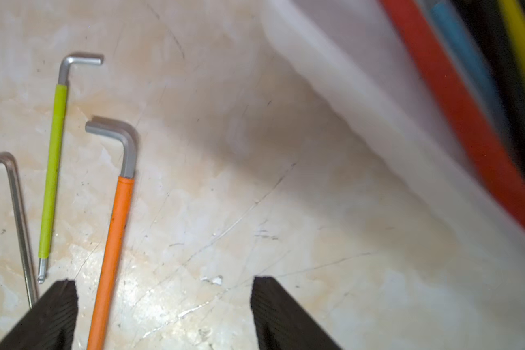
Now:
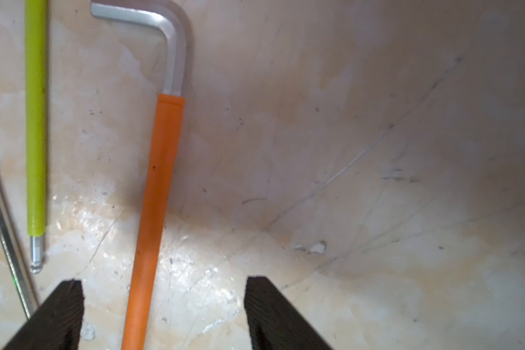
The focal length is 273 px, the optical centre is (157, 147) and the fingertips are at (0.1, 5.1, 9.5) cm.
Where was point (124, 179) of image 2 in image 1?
[98, 226]
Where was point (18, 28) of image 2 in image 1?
[47, 135]
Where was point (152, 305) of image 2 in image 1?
[111, 314]
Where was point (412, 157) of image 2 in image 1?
[272, 223]
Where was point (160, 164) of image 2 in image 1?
[118, 217]
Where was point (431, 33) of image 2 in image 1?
[275, 149]
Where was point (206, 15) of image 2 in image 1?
[148, 133]
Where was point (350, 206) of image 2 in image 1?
[236, 253]
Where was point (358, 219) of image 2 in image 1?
[242, 262]
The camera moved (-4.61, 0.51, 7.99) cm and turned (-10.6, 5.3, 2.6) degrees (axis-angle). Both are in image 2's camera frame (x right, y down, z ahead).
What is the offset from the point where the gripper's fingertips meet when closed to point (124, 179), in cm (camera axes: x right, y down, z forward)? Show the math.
Same point in image 1: (98, 226)
Lens distortion: small
Corrected for the turn = (98, 226) rotated by (10.6, -5.3, -2.6) degrees = (76, 178)
Disparity in x = 76 - 124 = -48 px
Pixels from centre = 76 - 157 = -81 px
Depth = (focal length * move right - pixels from centre * move ahead) / disparity = (273 * (-4.61) - (-81) * 7.99) / (-48) = (-1258.53 - (-647.19)) / (-48) = -611.34 / (-48) = 12.7 cm
Right of the camera = (x - centre x) * depth / focal length = (124 - 157) * 12.7 / 273 = -1.5 cm
Down from the camera = (y - centre y) * depth / focal length = (179 - 147) * 12.7 / 273 = 1.5 cm
From the fingertips = (right, down, depth) - fingertips = (-1.5, 1.5, 12.7) - (0.1, 5.1, 9.5) = (-1.6, -3.6, 3.2) cm
Between the fingers? no
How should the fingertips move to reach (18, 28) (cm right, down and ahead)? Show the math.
Same point in image 1: (47, 135)
Lens distortion: small, but non-square pixels can throw off triangulation
Depth ~ 11.8 cm
Right of the camera ~ -6.0 cm
Down from the camera ~ -4.8 cm
From the fingertips = (right, down, depth) - fingertips = (-6.0, -4.8, 11.8) - (0.1, 5.1, 9.5) = (-6.1, -9.9, 2.3) cm
Between the fingers? no
